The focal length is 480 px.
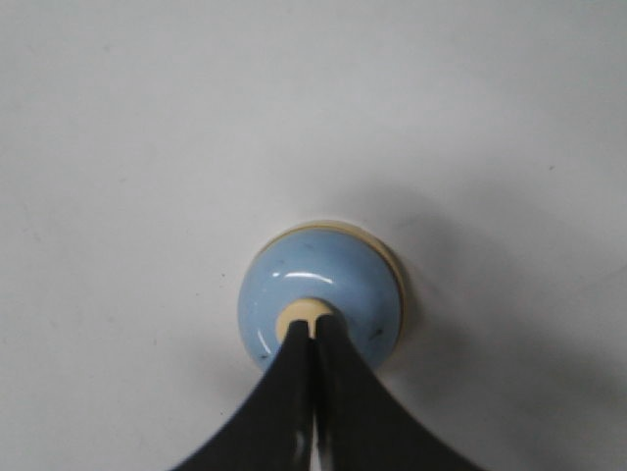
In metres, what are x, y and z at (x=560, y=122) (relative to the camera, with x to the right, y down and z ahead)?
(0.091, -0.037, 0.178)

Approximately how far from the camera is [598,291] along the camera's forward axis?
180 mm

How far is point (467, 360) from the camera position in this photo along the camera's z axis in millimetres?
188

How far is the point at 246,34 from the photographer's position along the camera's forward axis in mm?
193

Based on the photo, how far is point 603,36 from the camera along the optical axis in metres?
0.173

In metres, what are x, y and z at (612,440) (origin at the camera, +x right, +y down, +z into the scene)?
(0.114, 0.081, 0.182)

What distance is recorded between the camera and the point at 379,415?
0.074 metres

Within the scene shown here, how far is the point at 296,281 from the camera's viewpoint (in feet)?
0.521

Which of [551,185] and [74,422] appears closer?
[551,185]

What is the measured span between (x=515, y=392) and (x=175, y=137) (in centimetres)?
16.8

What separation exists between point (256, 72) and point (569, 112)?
119 millimetres

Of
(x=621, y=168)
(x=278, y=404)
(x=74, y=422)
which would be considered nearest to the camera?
(x=278, y=404)

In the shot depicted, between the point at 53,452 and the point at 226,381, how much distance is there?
8.6 cm

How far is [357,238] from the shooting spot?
0.566 ft

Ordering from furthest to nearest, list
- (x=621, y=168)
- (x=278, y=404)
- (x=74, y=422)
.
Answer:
(x=74, y=422), (x=621, y=168), (x=278, y=404)

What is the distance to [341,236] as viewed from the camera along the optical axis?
6.64 inches

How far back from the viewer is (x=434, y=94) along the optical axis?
183mm

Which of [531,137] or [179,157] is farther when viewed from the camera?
[179,157]

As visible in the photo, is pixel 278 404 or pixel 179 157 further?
pixel 179 157

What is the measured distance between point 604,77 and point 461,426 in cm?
14.0

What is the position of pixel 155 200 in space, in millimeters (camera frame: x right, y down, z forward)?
(-65, -10, 202)

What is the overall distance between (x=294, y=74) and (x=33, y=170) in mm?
119

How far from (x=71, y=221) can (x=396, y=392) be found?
15.3 centimetres
